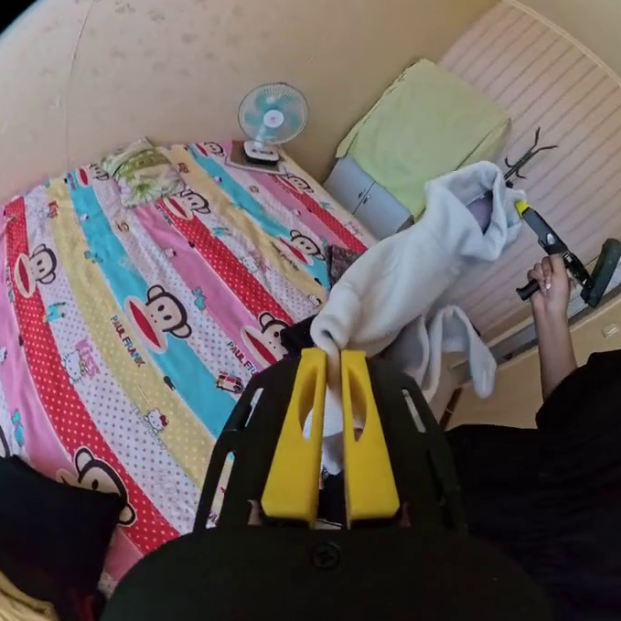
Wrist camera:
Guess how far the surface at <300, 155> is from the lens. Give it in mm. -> 1789 millimeters
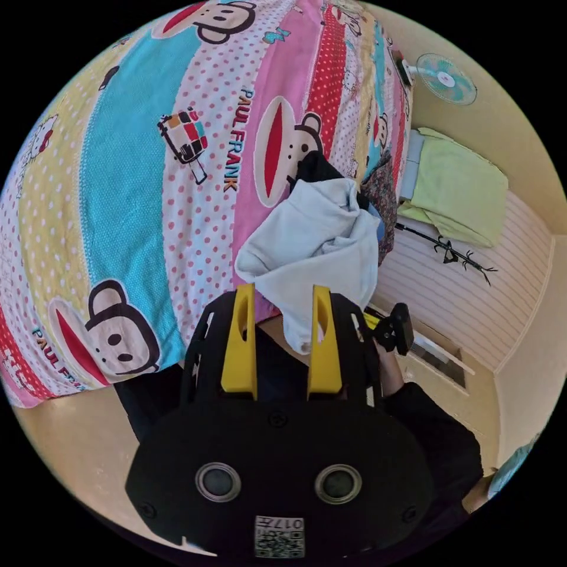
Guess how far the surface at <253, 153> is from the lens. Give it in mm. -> 192 millimeters
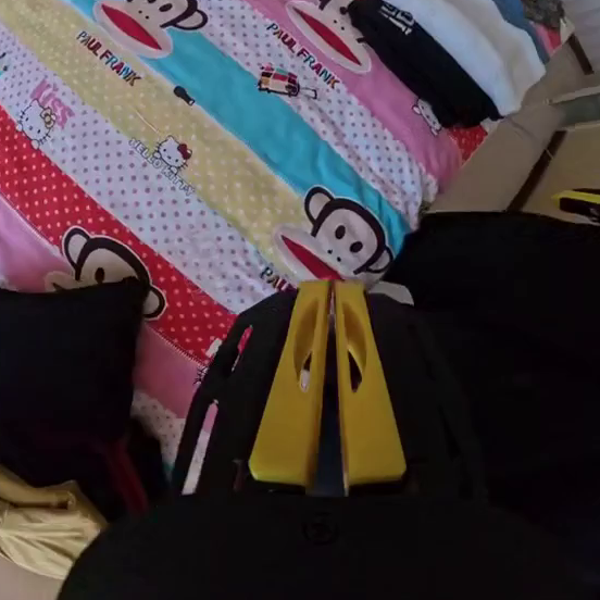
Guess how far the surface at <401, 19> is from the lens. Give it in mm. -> 388 millimeters
